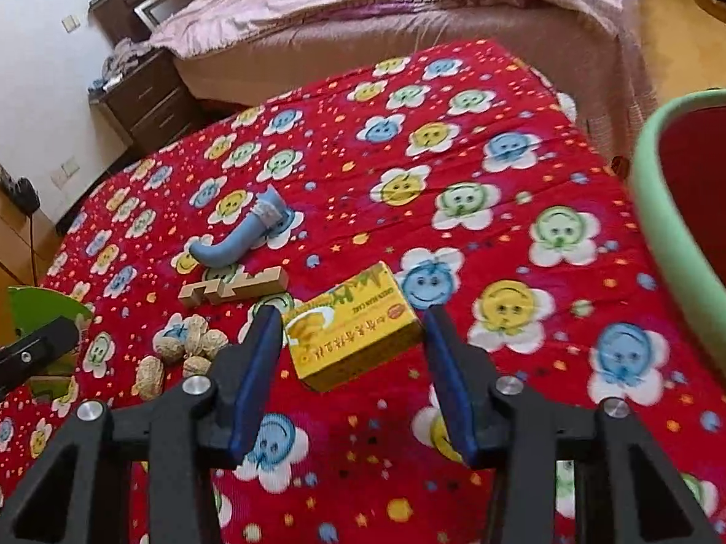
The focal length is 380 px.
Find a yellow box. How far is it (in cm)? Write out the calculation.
Position in the image: (347, 331)
Opposite edges: (293, 361), (405, 299)
Size in the image = sqrt((405 - 293)**2 + (361 - 299)**2) = 128 px
Actual size ~ 3.9 cm
Depth = focal length * actual size / size in the image = 380 * 3.9 / 128 = 11.6 cm
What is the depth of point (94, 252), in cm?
33.7
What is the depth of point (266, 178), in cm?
29.7
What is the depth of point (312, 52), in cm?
102.9
